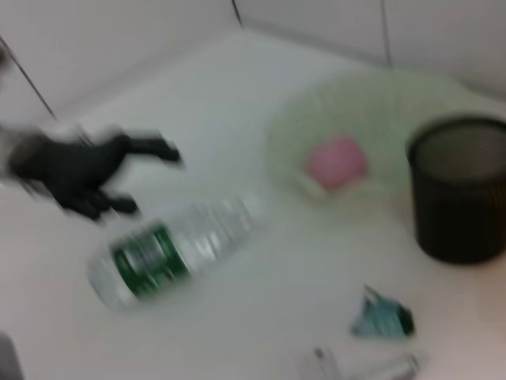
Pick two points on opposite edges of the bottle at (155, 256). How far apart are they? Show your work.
Real span: about 18.0 cm
Opposite edges: (92, 286), (258, 210)
Span in pixels = sqrt((258 - 92)^2 + (286 - 210)^2) = 183 px
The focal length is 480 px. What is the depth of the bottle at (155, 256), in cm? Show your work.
Depth = focal length * real span / span in pixels = 480 * 18.0 / 183 = 47.2 cm
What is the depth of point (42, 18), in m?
0.799
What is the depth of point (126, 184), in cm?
61.6
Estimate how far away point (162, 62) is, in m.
0.876
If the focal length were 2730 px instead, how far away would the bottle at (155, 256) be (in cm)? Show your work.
Depth = focal length * real span / span in pixels = 2730 * 18.0 / 183 = 268.5 cm
